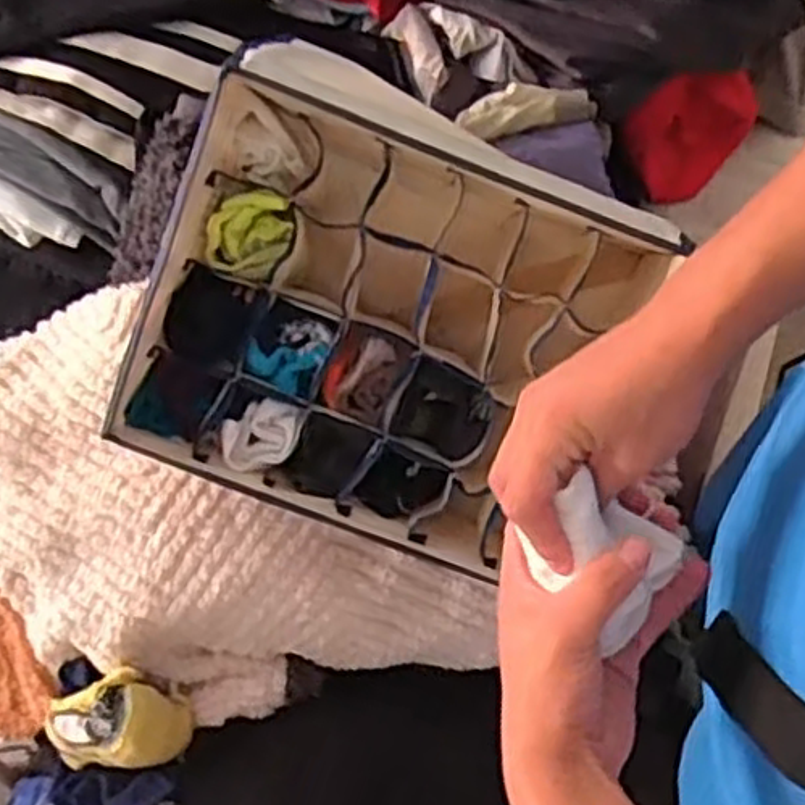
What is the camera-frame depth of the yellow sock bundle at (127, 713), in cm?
73.2
